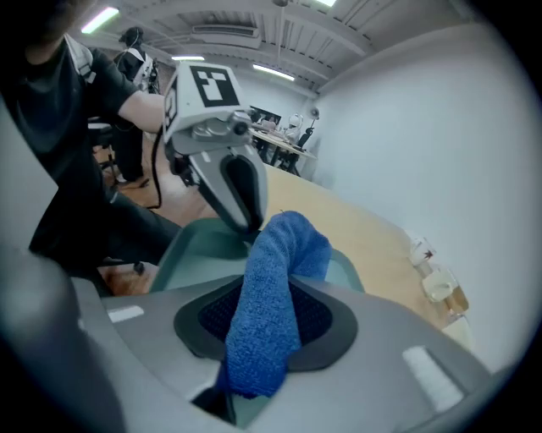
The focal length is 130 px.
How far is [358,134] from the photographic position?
131.3cm

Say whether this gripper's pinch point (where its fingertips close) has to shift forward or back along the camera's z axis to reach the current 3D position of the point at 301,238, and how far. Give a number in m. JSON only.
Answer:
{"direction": "forward", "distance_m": 0.023}

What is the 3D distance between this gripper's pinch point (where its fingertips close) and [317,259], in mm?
61

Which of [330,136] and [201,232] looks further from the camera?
[330,136]

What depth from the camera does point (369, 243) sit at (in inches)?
10.87

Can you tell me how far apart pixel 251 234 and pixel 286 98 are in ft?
16.788

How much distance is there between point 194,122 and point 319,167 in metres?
2.340

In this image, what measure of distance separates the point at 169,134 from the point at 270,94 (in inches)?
199.87

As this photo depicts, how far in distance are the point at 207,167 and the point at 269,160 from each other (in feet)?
7.155

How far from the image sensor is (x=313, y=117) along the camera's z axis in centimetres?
117.6

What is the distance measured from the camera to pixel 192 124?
9.8cm

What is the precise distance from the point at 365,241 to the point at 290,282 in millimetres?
298

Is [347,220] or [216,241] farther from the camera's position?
[347,220]

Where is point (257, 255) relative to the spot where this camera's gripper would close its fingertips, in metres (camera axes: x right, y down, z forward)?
(-0.002, -0.017, -0.004)

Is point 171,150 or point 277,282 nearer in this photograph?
point 277,282

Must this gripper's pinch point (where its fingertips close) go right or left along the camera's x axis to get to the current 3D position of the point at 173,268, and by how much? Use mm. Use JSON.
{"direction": "left", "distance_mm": 83}

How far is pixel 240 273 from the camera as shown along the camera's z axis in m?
0.124

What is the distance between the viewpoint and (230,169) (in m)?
0.148

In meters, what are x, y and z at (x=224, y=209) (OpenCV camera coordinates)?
(-0.044, -0.003, 0.125)

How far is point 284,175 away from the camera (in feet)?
1.335

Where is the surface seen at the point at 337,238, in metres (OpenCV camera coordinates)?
(0.140, 0.053, 0.240)

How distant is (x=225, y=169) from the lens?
13.1cm

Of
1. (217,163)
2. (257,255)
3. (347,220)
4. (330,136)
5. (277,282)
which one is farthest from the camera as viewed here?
(330,136)

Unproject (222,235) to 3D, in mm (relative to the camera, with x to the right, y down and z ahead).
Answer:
(-57, 28, 150)

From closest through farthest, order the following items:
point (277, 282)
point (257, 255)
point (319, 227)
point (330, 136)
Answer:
point (277, 282) < point (257, 255) < point (319, 227) < point (330, 136)

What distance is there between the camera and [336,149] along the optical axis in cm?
173.6
